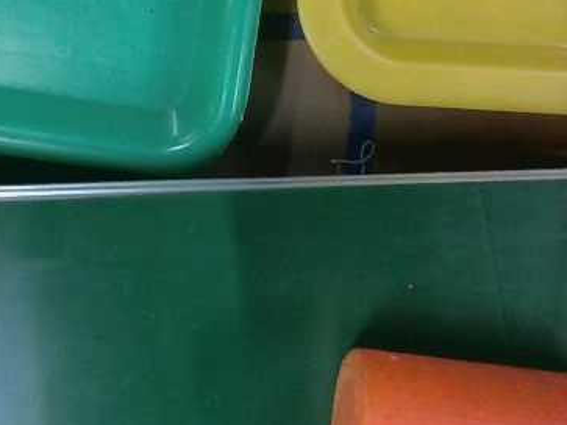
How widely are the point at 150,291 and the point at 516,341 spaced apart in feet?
0.36

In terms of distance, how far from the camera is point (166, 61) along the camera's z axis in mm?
262

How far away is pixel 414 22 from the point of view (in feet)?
0.88

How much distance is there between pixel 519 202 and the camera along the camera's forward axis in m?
0.21

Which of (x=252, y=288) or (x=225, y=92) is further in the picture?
(x=225, y=92)

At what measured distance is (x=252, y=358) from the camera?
0.21 meters

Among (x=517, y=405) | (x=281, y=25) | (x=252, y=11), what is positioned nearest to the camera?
(x=517, y=405)

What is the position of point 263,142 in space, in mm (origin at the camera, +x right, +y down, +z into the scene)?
(-8, -26, 275)

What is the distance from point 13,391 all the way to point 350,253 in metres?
0.11

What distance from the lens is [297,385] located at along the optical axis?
0.22 metres

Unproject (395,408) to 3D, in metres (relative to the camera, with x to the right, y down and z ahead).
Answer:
(0.030, 0.053, 0.198)

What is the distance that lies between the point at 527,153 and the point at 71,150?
0.542 ft

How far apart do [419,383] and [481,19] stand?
5.41 inches

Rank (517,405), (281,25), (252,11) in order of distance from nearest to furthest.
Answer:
(517,405) → (252,11) → (281,25)

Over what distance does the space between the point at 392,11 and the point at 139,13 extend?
91 mm

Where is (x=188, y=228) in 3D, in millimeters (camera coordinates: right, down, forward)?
(-27, 5, 207)

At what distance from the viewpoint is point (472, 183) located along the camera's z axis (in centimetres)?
21.2

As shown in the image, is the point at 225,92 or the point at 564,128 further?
the point at 564,128

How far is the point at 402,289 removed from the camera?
0.708 ft

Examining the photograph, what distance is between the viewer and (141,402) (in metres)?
0.21

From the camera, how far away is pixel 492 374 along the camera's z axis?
210 millimetres

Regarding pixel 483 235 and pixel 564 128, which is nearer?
pixel 483 235
